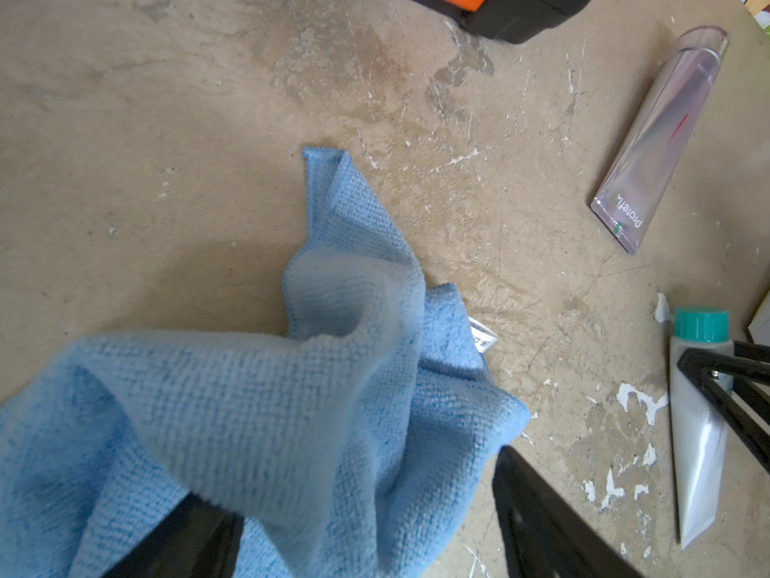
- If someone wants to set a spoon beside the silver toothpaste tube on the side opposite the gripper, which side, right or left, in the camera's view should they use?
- right
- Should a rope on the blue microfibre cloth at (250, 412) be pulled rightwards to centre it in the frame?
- yes
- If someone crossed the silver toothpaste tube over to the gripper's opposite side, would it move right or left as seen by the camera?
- left
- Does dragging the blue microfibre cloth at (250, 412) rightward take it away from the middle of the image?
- no
